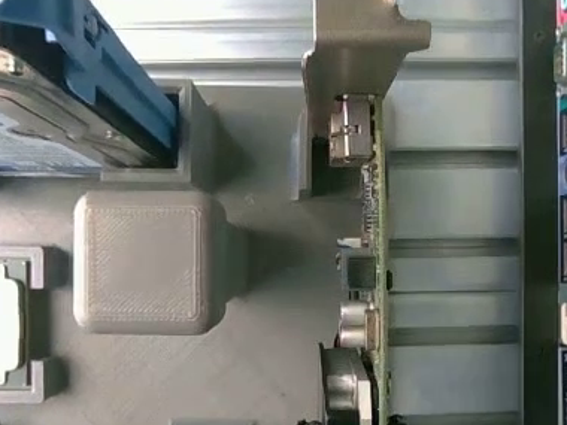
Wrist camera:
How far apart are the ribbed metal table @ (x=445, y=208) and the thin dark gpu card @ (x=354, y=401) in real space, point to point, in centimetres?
Roughly 14.4 centimeters
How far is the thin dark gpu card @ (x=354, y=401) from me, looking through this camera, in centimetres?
Roughly 13.3 centimeters
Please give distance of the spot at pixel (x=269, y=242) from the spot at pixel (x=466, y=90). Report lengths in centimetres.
Roughly 11.0 centimeters
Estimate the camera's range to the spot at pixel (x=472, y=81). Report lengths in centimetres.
Roughly 26.2 centimeters
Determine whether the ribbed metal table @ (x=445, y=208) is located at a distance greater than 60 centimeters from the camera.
No
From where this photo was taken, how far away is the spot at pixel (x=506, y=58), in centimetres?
Roughly 26.1 centimeters
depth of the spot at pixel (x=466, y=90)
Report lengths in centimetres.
Roughly 26.2 centimeters
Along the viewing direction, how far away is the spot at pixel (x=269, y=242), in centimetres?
Roughly 25.4 centimeters
